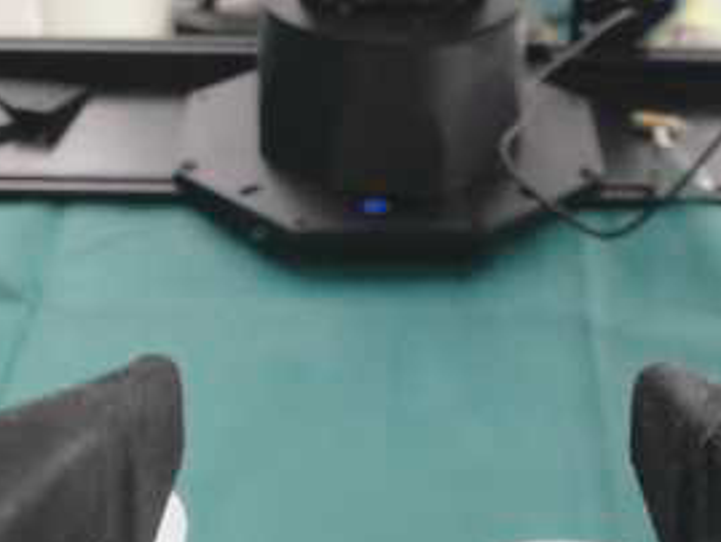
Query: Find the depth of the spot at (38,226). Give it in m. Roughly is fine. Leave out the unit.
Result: 0.80
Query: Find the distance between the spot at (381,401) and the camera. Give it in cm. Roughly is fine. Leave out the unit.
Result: 68
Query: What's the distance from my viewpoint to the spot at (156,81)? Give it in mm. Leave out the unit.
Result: 949
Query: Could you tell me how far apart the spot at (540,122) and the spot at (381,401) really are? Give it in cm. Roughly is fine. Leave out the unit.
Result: 25
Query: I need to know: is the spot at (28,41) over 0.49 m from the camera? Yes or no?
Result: Yes.
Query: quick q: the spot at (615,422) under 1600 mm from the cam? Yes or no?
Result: Yes.
